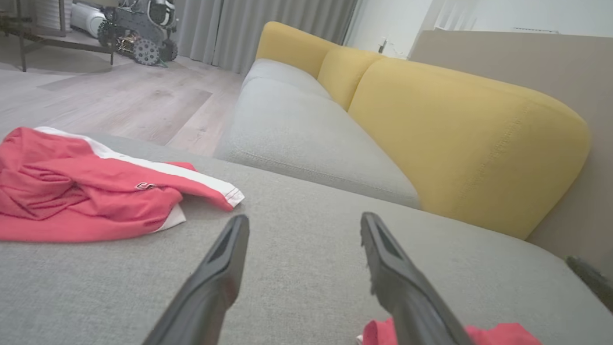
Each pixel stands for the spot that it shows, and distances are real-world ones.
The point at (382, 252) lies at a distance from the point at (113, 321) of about 21.5 cm.
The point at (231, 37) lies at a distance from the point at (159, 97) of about 192.9 cm.
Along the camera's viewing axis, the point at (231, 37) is 342.3 cm out.
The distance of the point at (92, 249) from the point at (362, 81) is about 158.4 cm.
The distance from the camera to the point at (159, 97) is 183.5 cm.
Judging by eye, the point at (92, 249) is 23.9 cm from the camera.
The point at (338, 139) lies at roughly 88.3 cm from the camera.
